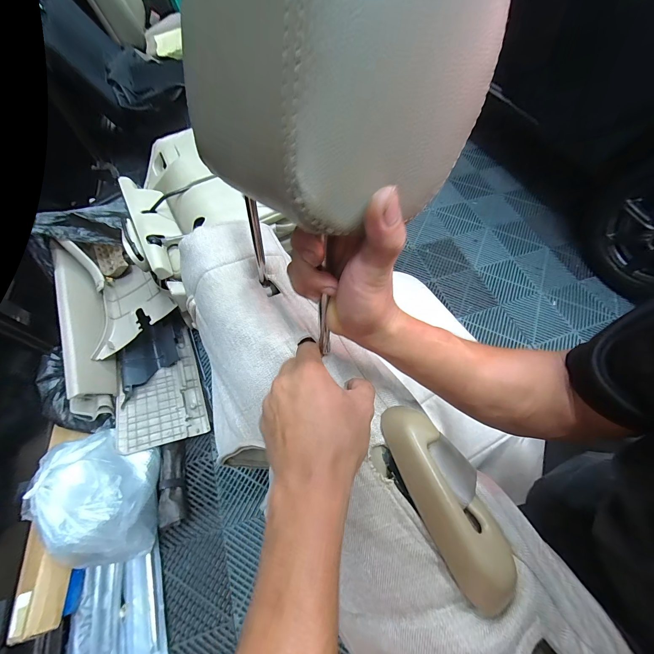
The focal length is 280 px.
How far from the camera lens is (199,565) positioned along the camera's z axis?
0.764 metres

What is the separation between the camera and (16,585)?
2.164 ft

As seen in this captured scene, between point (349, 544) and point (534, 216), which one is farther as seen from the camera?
point (534, 216)

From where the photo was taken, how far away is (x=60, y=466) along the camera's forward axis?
668 millimetres

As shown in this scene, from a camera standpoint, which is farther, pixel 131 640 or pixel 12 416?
pixel 12 416

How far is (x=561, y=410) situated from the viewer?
0.864 feet

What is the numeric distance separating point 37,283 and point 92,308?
0.517ft

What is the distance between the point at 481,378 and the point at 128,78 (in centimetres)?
189.9

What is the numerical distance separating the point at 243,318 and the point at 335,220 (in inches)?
7.93

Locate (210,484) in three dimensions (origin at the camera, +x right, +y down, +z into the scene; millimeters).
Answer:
(-344, 466, 839)

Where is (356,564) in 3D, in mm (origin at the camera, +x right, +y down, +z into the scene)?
(26, 204, 244)

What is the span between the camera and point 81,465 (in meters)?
0.669

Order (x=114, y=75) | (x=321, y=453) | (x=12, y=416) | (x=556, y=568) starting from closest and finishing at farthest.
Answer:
(x=321, y=453), (x=556, y=568), (x=12, y=416), (x=114, y=75)

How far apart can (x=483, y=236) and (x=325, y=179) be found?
1403 millimetres

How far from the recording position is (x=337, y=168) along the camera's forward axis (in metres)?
0.148

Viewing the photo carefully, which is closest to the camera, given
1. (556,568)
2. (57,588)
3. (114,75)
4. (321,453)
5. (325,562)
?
(325,562)

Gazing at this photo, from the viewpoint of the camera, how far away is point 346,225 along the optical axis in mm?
164

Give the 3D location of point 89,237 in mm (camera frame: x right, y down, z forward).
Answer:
(-785, -298, 939)

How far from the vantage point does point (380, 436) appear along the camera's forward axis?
273 mm

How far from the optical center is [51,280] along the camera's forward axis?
903 mm

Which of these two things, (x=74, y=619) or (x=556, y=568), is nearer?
(x=556, y=568)

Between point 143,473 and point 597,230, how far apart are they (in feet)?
5.793

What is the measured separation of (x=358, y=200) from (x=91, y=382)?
3.171ft
